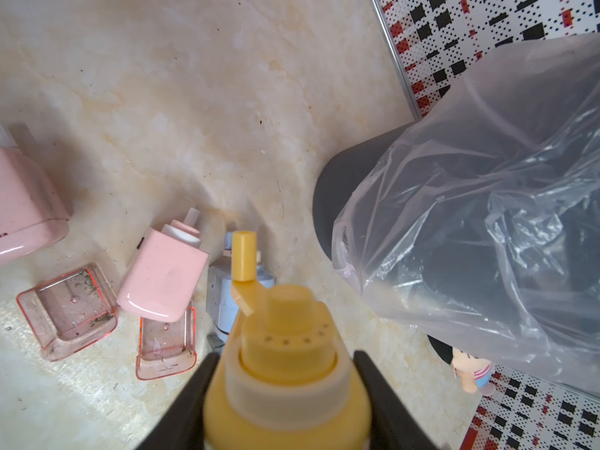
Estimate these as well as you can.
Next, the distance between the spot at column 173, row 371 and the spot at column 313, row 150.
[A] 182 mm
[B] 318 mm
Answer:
B
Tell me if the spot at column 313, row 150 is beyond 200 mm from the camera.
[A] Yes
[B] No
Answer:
A
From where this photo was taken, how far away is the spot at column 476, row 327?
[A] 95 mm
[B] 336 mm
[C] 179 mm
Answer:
C
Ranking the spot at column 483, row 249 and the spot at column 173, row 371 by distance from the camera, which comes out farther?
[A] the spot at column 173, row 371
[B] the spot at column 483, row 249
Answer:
A
